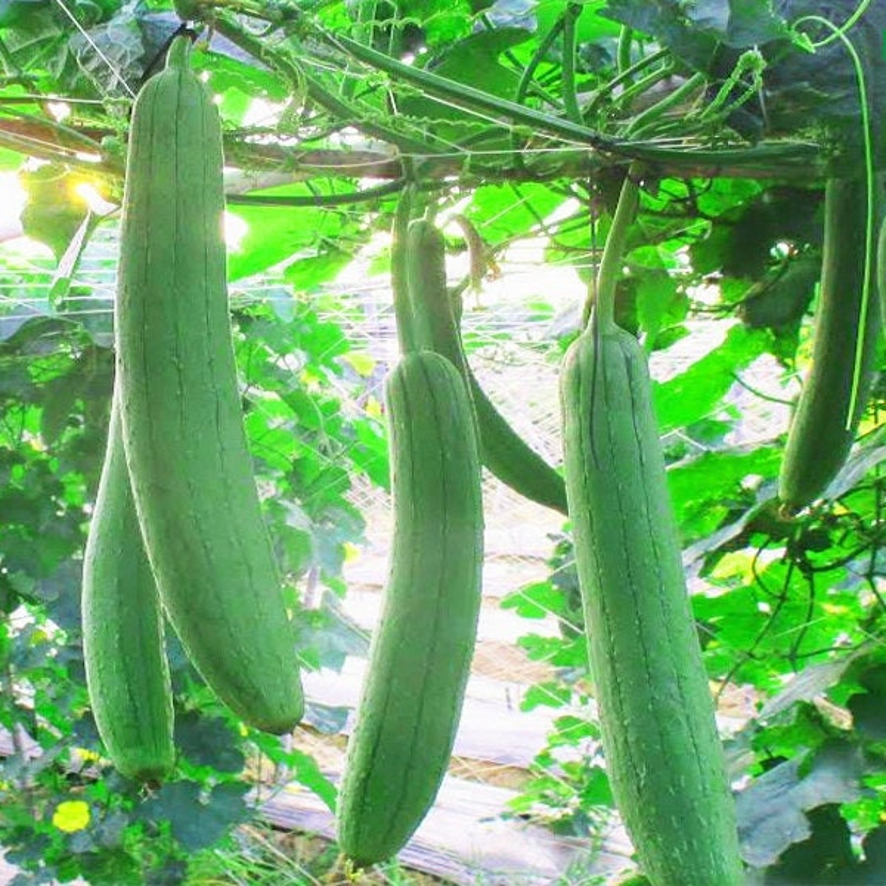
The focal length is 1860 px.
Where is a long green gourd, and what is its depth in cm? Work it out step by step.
Position in the image: (638, 604)
Edge pixels: (626, 179), (685, 882)
Size in the image = √((685 - 626)² + (882 - 179)²) = 705 px
Real size ≈ 37.3 cm
Depth = focal length · real size / size in the image = 1860 · 37.3 / 705 = 98.4 cm
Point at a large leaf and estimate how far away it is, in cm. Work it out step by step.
Position in the image: (795, 799)
Edge pixels: (742, 843), (857, 747)
Size in the image = √((857 - 742)² + (843 - 747)²) = 150 px
Real size ≈ 11.0 cm
Depth = focal length · real size / size in the image = 1860 · 11.0 / 150 = 136.4 cm
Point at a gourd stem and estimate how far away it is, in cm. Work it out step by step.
Position in the image: (616, 250)
Edge pixels: (600, 327), (634, 164)
Size in the image = √((634 - 600)² + (327 - 164)²) = 167 px
Real size ≈ 9.8 cm
Depth = focal length · real size / size in the image = 1860 · 9.8 / 167 = 109.1 cm
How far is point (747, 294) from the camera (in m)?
1.466
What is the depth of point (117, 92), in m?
1.059
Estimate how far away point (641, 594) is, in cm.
98.9
